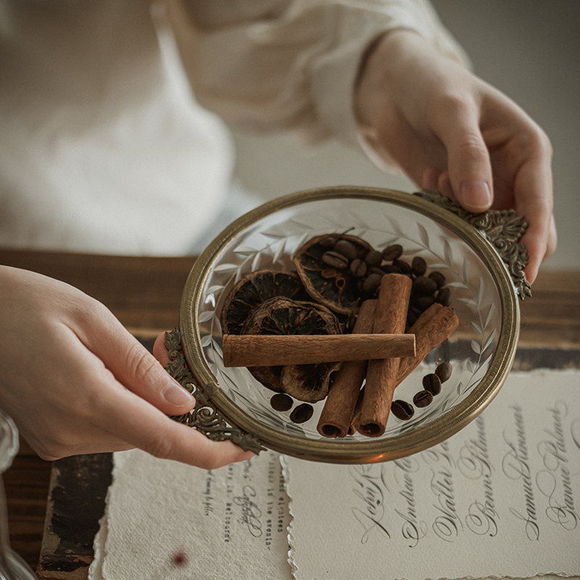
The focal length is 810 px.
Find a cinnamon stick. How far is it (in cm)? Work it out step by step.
Position in the image: (312, 349)
Edge pixels: (224, 351), (414, 344)
Size in pixels = sqrt((414 - 224)^2 + (351 - 344)^2) = 190 px
True size: about 8.3 cm
Depth = focal length * true size / size in pixels = 810 * 8.3 / 190 = 35.4 cm
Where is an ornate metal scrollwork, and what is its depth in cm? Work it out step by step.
Position in the image: (203, 404)
Edge pixels: (165, 333), (254, 452)
Size in pixels = sqrt((254 - 165)^2 + (452 - 333)^2) = 149 px
True size: about 6.1 cm
Depth = focal length * true size / size in pixels = 810 * 6.1 / 149 = 33.2 cm
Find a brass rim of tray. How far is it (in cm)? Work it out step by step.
Position in the image: (357, 447)
Edge pixels: (183, 340), (516, 340)
Size in pixels = 516 - 183 = 333 px
True size: about 14.0 cm
Depth = focal length * true size / size in pixels = 810 * 14.0 / 333 = 34.1 cm
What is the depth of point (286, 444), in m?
0.325
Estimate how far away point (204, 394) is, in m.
0.334
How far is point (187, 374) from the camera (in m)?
0.339
